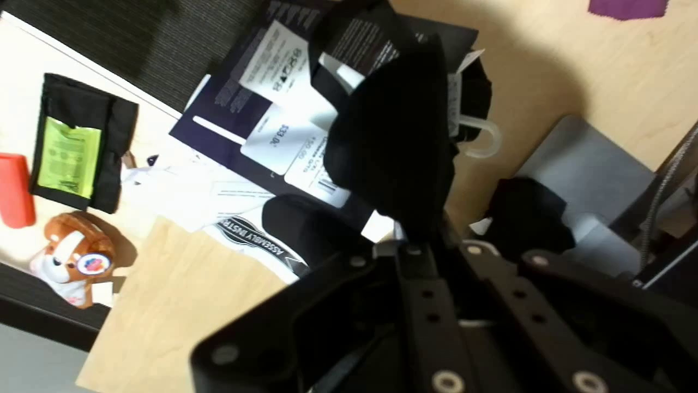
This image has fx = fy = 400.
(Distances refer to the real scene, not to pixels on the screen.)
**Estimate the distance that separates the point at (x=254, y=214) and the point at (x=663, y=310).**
Approximately 43.5 centimeters.

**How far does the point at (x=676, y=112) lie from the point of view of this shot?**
I'd say 48.1 centimeters.

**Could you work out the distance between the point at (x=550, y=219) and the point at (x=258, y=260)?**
Just about 36.4 centimeters.

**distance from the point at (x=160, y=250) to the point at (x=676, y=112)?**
Straight line: 65.9 centimeters.

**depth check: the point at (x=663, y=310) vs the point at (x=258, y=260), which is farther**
The point at (x=258, y=260).

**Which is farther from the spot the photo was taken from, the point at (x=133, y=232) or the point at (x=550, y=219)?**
That's the point at (x=133, y=232).

